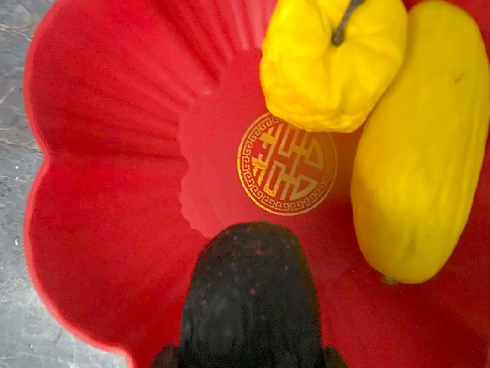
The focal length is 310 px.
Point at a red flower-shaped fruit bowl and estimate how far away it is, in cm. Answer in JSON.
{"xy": [147, 111], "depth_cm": 16.5}
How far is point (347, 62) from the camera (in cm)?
12.6
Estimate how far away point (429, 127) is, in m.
0.13
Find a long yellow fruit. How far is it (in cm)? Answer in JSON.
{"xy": [418, 163], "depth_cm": 13.2}
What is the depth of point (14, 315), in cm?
18.2
